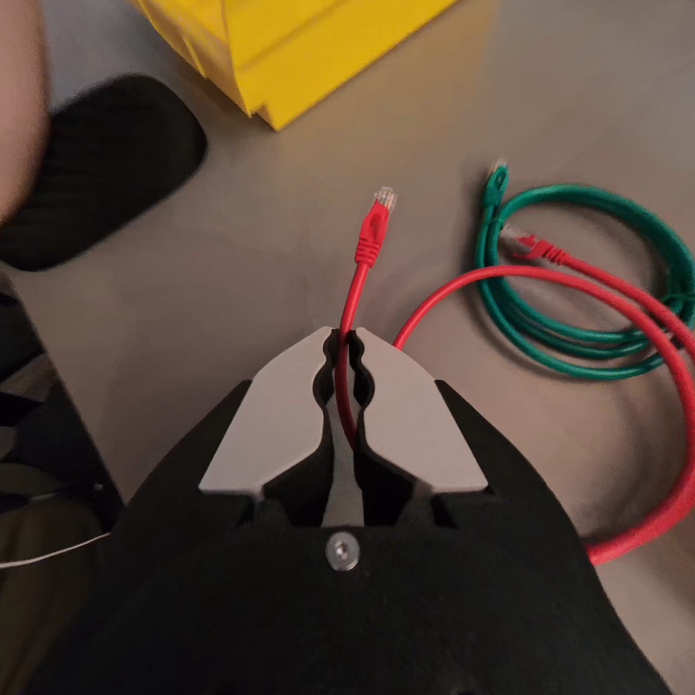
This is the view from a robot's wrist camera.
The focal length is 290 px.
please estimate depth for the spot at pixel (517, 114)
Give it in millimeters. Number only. 217
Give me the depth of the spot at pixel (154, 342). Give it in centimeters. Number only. 19.7
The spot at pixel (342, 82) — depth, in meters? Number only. 0.238
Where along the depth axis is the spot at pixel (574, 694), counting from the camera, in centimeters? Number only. 3.7
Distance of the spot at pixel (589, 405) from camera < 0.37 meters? yes
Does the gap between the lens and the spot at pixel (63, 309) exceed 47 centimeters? no
